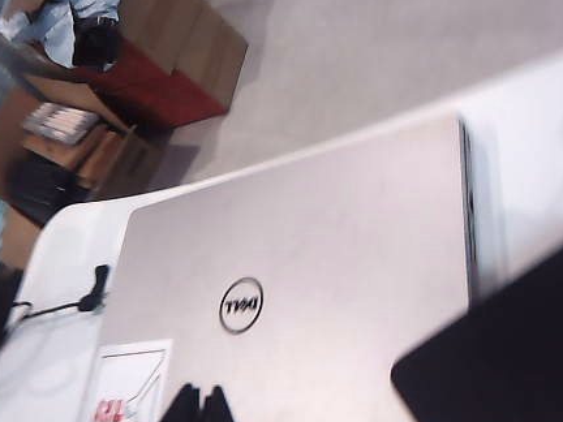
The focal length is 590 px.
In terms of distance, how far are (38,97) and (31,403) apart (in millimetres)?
1935

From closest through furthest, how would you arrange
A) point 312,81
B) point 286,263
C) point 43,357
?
point 286,263, point 43,357, point 312,81

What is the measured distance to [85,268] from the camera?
1.984ft

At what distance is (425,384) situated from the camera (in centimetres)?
29.9

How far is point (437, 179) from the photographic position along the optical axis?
0.363 meters

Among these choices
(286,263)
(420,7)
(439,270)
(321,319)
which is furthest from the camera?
(420,7)

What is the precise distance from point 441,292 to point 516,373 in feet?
0.195

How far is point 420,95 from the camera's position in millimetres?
1377

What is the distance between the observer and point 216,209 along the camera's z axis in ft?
1.577

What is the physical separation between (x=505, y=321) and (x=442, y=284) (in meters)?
0.043

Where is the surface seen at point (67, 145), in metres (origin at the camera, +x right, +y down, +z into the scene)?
(-0.709, -0.218, 1.932)

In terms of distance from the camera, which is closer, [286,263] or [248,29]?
[286,263]

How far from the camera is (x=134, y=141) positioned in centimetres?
185.8

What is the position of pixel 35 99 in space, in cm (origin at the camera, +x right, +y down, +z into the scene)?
(-94.7, -42.9, 224.1)

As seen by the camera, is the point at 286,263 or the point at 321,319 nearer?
the point at 321,319

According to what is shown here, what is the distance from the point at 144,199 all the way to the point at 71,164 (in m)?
1.399

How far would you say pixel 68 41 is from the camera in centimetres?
149.5

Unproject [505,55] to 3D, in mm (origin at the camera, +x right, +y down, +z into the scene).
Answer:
(478, -334, 1277)

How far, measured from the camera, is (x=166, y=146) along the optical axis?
1.993m

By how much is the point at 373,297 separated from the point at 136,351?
0.694ft

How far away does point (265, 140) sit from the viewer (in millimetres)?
1662

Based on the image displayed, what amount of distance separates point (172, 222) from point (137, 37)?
3.981ft

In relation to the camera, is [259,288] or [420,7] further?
[420,7]
